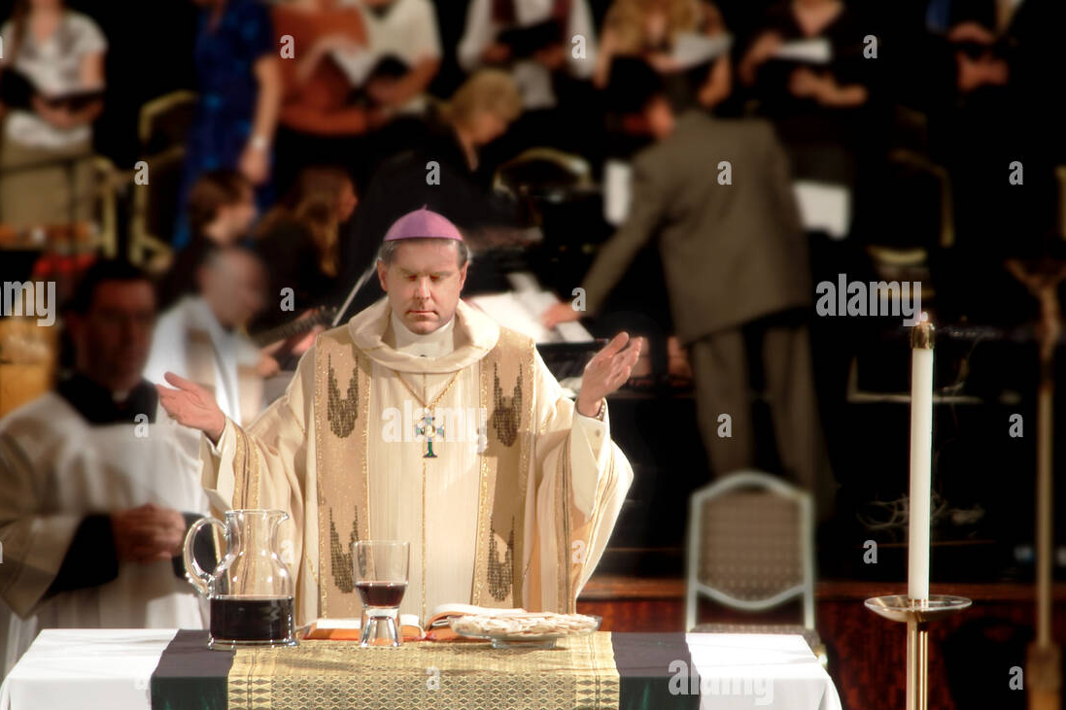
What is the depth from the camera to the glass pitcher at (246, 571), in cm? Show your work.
Edge pixels: (238, 509), (238, 645)
Actual span parallel to the image plane ≈ 25.8 cm
Span in the image = 645 − 509 = 136 px
Focal length ≈ 3050 px
Depth = focal length × actual span ÷ span in the image = 3050 × 25.8 ÷ 136 = 578.6 cm
